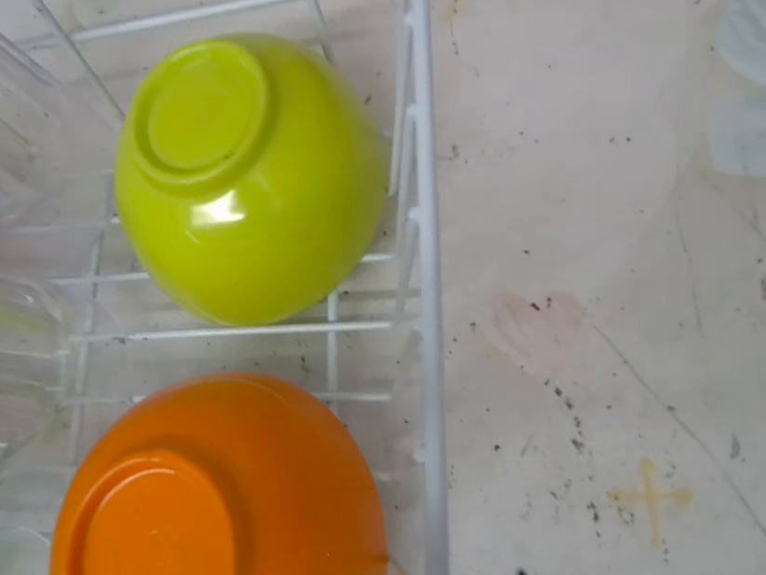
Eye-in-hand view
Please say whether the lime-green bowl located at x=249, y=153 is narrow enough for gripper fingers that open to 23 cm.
yes

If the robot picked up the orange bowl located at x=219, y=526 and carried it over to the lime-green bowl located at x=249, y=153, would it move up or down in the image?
up

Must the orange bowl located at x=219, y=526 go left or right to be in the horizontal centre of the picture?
right

